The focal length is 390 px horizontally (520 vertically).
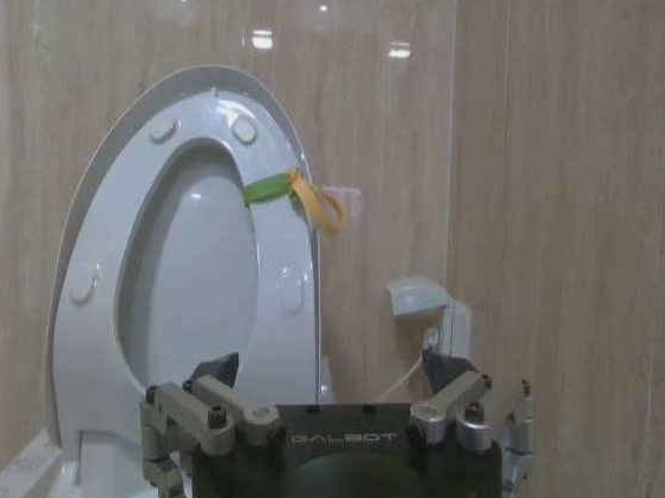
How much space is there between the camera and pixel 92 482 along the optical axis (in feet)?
1.717

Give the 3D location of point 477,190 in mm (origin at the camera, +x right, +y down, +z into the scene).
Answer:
(272, -83, 728)

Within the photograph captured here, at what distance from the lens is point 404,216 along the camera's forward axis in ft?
2.807

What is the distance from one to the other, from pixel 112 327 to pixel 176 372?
0.346ft

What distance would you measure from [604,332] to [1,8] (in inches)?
47.29

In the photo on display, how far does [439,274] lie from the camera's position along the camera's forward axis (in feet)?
2.785

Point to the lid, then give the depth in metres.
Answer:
(190, 277), 0.594 metres

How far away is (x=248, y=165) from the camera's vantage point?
576mm

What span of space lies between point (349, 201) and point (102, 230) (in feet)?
1.605

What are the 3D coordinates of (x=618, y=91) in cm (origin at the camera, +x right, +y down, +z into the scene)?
(28.8, -11.9, 39.3)

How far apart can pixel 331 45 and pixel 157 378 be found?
2.067 ft

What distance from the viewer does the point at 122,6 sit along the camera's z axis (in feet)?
2.730

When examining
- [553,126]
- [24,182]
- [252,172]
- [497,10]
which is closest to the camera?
[553,126]

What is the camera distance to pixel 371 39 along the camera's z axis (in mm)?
865

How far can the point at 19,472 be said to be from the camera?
535 millimetres

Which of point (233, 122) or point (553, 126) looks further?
point (233, 122)

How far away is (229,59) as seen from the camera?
85.1 cm

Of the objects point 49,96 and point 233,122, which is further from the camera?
point 49,96
